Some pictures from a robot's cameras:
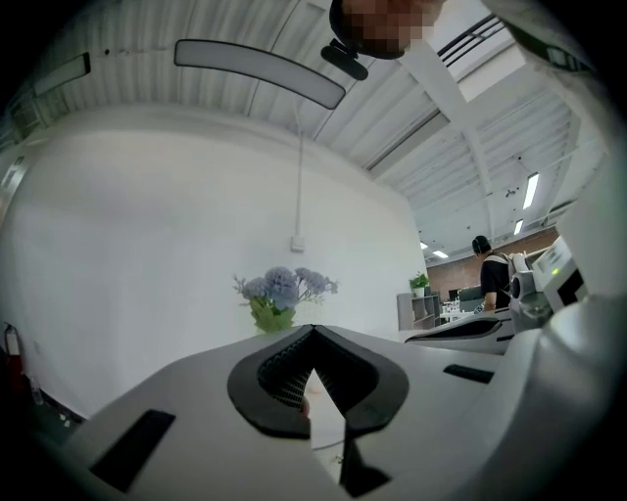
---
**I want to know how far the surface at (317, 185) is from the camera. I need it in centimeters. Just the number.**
120.0

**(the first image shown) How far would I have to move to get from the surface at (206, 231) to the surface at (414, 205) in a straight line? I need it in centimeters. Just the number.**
318.8

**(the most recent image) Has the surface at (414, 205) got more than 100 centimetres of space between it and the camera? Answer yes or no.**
Yes.

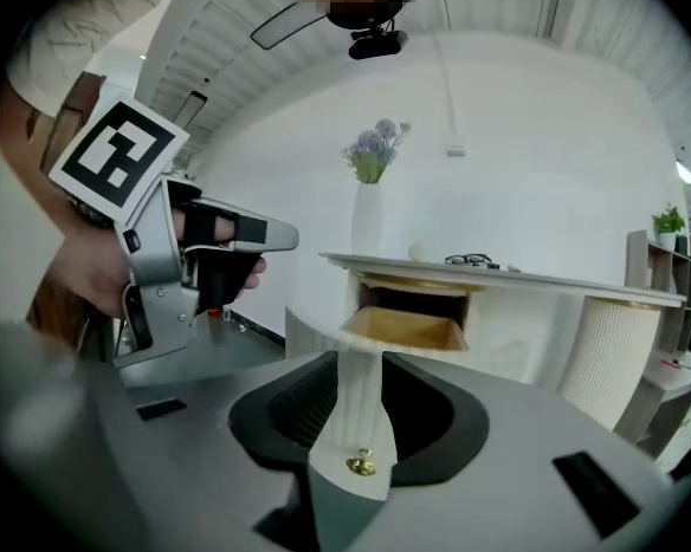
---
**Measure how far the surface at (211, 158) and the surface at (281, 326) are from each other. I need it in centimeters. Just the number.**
258.2

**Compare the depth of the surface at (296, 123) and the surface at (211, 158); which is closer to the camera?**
surface at (296, 123)

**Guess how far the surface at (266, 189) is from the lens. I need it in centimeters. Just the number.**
129.9

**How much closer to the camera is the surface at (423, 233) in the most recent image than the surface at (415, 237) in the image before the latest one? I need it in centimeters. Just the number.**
114.9

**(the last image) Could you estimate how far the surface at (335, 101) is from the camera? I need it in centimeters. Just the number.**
97.0

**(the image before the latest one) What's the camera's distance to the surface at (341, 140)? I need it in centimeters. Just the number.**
141.4

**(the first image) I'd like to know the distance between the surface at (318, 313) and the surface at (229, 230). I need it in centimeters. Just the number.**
70.3

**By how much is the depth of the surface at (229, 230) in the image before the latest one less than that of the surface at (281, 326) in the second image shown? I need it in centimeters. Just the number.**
51.7

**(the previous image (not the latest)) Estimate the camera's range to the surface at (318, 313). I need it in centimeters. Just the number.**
84.8

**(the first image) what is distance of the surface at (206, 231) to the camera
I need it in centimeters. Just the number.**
68.1

